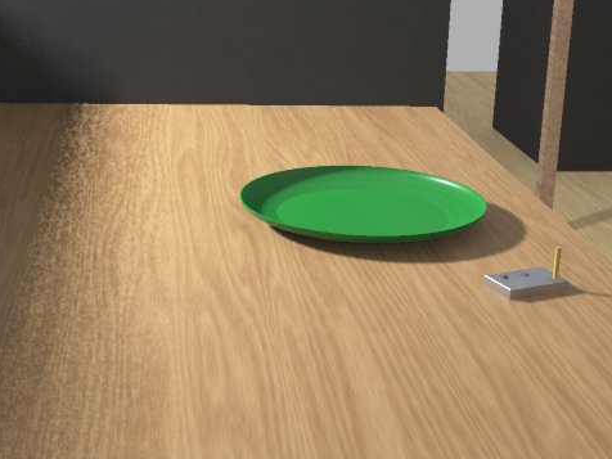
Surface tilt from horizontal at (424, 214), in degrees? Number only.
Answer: 0
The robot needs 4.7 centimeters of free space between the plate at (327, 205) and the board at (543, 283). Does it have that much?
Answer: Yes.
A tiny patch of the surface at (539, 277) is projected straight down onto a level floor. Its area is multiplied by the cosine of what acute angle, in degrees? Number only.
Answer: 0
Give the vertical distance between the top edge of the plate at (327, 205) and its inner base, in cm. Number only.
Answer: 1.8
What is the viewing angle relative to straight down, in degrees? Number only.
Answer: 72
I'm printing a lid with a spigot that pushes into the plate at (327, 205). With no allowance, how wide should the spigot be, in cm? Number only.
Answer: 24.0
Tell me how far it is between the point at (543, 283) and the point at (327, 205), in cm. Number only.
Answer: 28.5
